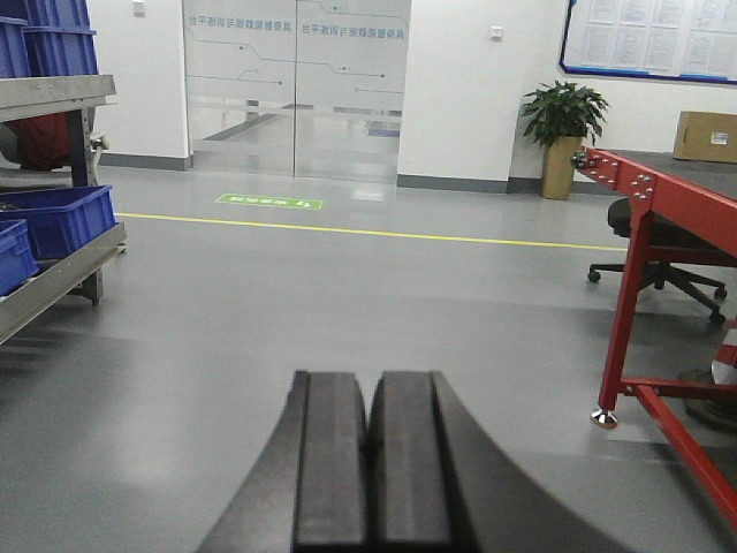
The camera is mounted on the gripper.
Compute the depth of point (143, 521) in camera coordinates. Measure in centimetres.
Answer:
128.8
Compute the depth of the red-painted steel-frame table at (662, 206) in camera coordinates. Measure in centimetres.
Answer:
149.2
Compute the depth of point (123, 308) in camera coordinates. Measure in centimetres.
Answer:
230.4
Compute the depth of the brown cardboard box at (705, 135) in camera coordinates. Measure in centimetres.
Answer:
181.1
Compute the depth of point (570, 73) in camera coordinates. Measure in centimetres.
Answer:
477.5
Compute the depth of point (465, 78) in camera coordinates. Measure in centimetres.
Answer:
461.2
